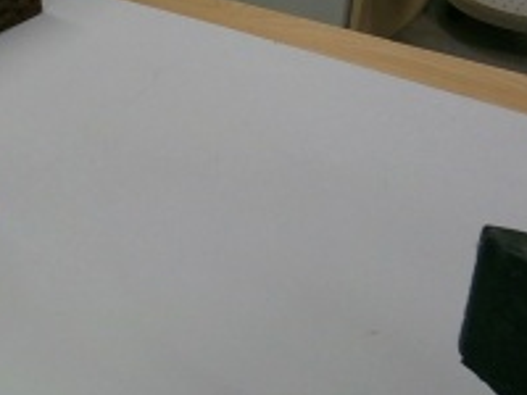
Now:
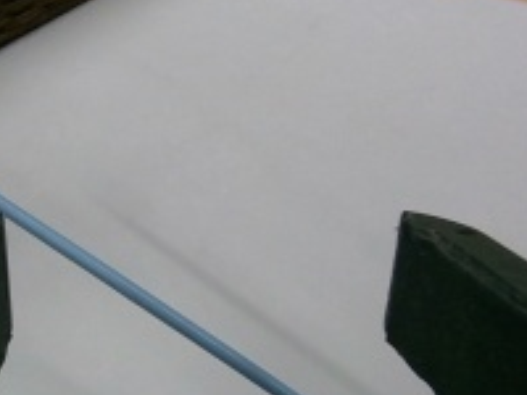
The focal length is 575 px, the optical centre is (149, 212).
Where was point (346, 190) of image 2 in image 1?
[166, 206]
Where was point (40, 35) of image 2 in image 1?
out of view
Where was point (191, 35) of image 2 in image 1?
[51, 81]
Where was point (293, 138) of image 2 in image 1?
[128, 165]
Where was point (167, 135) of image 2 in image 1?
[19, 165]
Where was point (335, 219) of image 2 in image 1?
[155, 230]
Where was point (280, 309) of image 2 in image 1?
[99, 304]
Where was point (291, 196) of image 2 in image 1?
[120, 212]
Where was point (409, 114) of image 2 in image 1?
[226, 144]
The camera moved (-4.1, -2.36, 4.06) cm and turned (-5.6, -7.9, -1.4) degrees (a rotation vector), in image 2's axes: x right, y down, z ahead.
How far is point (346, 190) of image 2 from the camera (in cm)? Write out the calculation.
Match in image 1: (166, 206)
Lens distortion: small
With the camera's turn undone = (166, 206) rotated by (5.6, 7.9, 1.4) degrees = (247, 150)
Parallax in x = 247 - 346 = -99 px
Pixels from centre = 247 - 149 = 98 px
Depth = (focal length · move right - pixels from centre · move ahead) / parallax = (575 · (-4.1) - 98 · 4.06) / (-99) = (-2357.5 - 397.88) / (-99) = -2755.38 / (-99) = 27.8 cm
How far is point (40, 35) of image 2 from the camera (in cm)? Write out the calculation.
Match in image 1: out of view, so can't triangulate
Depth by eye ≈ 42.8 cm
